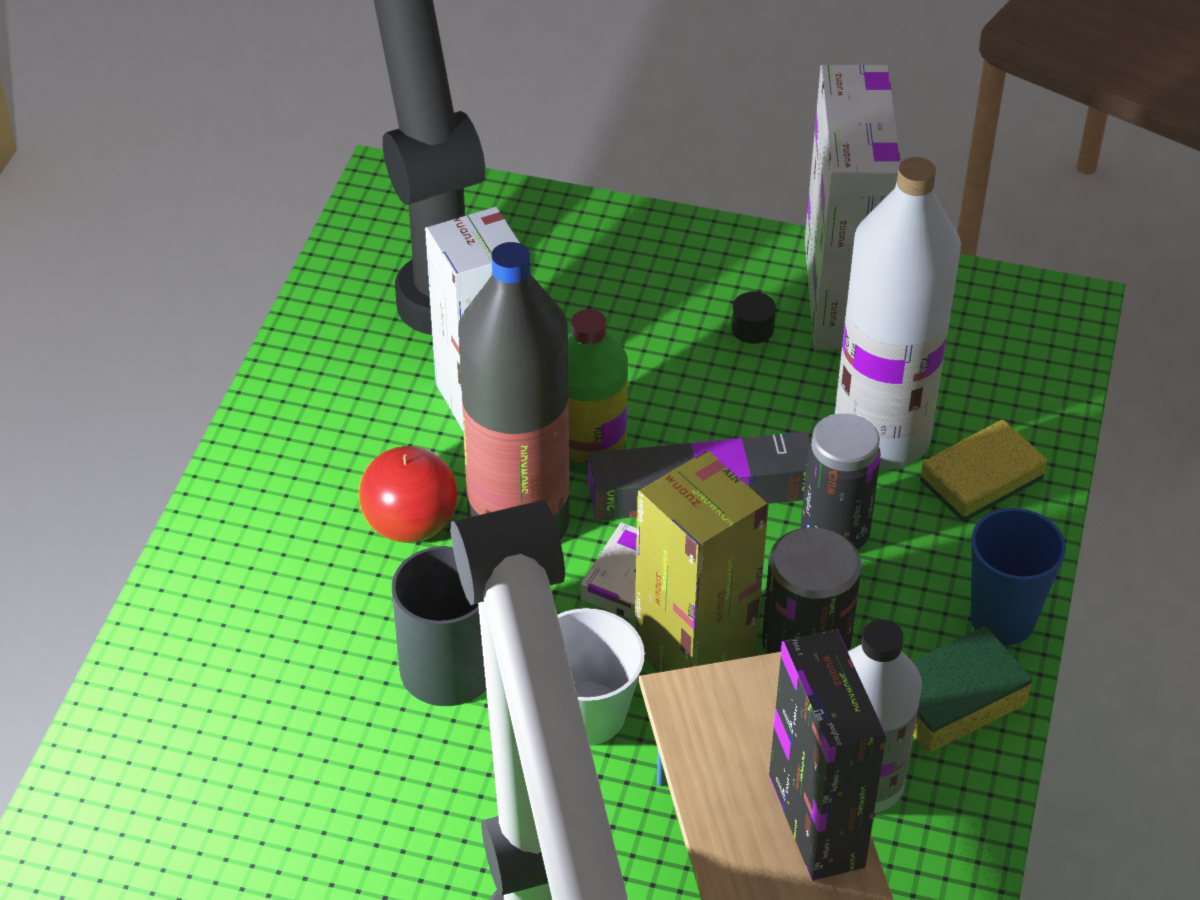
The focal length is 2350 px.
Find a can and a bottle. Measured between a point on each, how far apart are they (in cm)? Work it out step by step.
Can: pixel (810, 587), depth ≈ 186.0 cm
Bottle: pixel (515, 391), depth ≈ 187.3 cm
Gap in the image plane ≈ 28.0 cm
Depth gap = 187.3 - 186.0 = 1.3 cm
Total distance = √(gap in the image plane² + depth gap²) = √(28.0² + 1.3²) = 28.0 cm
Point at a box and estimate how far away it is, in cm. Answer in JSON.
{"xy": [825, 754], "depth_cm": 157.4}
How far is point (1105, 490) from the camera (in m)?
2.900
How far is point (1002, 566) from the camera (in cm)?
197.0
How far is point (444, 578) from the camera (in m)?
1.915
